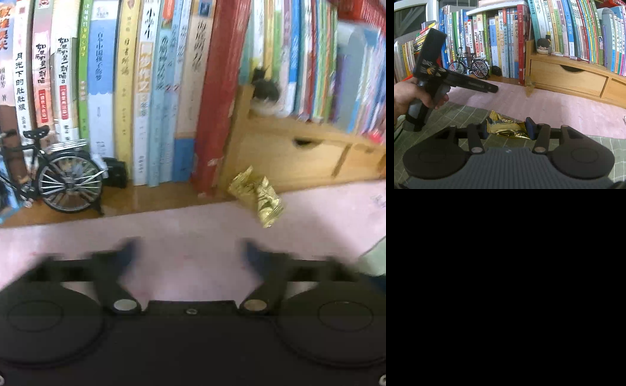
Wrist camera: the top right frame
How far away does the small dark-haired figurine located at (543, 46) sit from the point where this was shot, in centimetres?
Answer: 24.7 cm.
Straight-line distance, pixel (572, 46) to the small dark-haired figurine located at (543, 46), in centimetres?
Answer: 10.3 cm.
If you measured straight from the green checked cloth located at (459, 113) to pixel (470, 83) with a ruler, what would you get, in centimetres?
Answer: 9.3 cm.
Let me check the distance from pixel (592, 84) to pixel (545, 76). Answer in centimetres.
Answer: 14.5 cm.
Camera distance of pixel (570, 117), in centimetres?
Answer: 19.2 cm.
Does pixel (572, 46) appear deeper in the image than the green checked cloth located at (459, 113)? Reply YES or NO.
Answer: YES.
